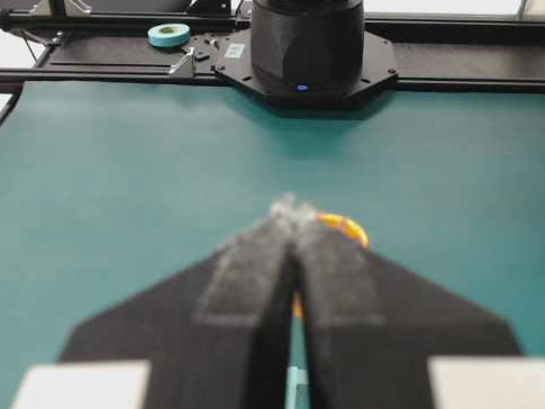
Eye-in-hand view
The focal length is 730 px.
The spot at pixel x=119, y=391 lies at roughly 8.0 centimetres from the camera.
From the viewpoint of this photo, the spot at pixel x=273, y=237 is 13.9 centimetres away.
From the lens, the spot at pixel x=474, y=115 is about 69.1 centimetres away.
